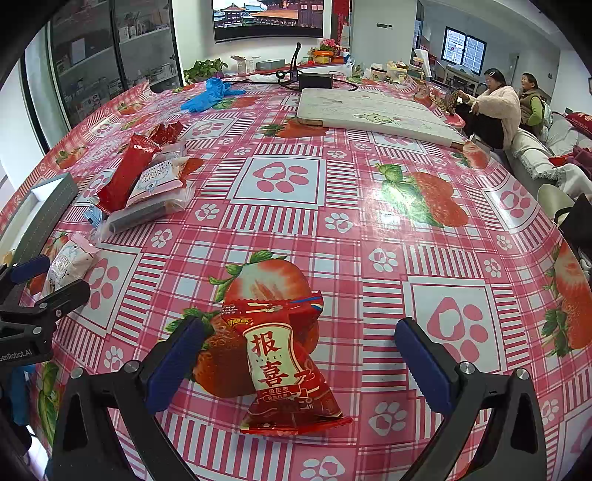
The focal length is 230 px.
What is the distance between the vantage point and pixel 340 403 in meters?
0.09

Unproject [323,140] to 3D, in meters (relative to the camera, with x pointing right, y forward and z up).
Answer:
(0.028, 0.225, 0.121)

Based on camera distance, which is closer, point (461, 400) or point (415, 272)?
point (461, 400)

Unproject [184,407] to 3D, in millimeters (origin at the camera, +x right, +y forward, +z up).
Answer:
(-56, 83, -76)

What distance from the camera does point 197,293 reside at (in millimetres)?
122

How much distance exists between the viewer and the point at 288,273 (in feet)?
0.43

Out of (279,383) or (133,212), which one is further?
(133,212)

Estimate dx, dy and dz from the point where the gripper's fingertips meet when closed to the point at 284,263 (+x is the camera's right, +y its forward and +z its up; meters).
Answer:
(-0.009, 0.005, 0.031)

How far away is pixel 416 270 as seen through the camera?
0.13m

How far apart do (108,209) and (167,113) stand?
1.043 ft

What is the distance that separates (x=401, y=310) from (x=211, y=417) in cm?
11.4

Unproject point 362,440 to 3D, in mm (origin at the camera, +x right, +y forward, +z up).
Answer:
(30, 75, -86)

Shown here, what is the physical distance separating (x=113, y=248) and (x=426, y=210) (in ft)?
0.84

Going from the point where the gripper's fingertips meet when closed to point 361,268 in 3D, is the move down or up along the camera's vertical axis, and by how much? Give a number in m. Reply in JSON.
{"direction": "up", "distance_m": 0.027}

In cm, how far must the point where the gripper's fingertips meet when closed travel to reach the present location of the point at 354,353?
4.0

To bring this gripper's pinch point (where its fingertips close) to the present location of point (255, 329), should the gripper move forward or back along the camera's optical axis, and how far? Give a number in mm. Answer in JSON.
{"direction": "back", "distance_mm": 46}

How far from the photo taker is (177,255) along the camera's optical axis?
13.7 cm

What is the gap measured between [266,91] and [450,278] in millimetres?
446

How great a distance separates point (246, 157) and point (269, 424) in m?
0.21

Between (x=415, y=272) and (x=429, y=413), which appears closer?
(x=429, y=413)

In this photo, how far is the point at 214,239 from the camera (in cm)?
14.4

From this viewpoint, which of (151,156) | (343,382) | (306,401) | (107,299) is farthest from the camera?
(151,156)

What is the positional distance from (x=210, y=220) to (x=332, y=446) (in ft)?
0.52

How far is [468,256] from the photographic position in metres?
0.13

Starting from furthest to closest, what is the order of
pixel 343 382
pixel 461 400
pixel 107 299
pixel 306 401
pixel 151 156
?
1. pixel 151 156
2. pixel 107 299
3. pixel 343 382
4. pixel 306 401
5. pixel 461 400

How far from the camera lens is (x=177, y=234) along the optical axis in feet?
0.48

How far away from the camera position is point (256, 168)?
19.1cm
